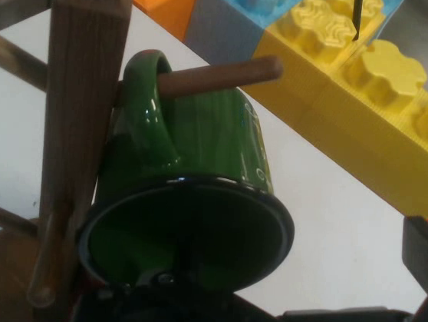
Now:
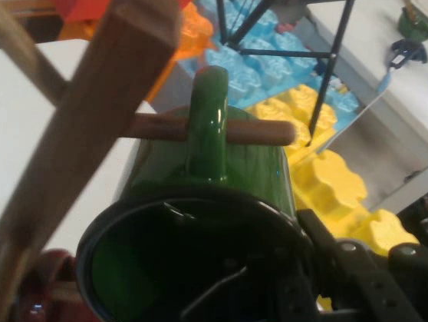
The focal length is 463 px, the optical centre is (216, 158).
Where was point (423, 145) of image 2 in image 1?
out of view
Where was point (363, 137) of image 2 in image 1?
[423, 12]
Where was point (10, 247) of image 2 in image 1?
[53, 219]
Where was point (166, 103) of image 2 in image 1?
[199, 31]
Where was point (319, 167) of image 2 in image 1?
[370, 61]
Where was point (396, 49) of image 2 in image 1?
out of view
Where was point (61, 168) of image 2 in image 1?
[71, 146]
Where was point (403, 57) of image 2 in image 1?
out of view
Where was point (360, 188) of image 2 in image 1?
[419, 72]
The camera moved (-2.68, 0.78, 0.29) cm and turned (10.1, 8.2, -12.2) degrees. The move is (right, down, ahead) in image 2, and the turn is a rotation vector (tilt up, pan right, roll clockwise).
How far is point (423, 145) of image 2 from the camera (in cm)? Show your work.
Match in image 1: out of view, so can't triangulate
Estimated depth ≈ 119.9 cm
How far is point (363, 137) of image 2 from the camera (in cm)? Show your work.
Match in image 1: (423, 12)
Lens distortion: small
Without the rotation = (423, 12) rotated by (-10.1, -8.2, 12.2) degrees = (359, 139)
Parallax in x = 359 - 363 = -4 px, too small to triangulate
Estimated depth ≈ 235.5 cm
